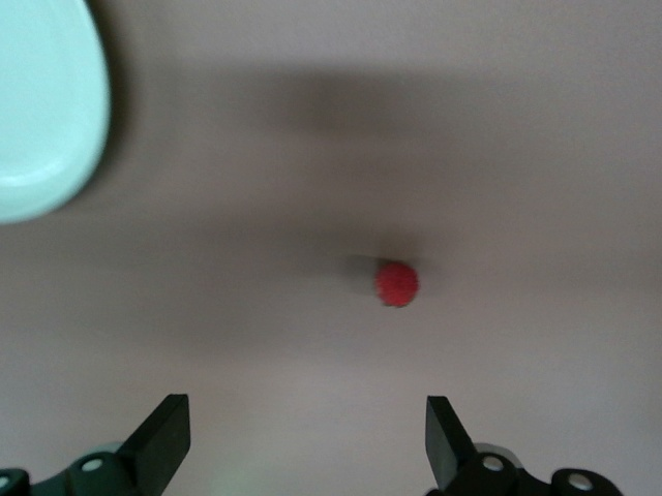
- Gripper-view vertical move to the strawberry: up
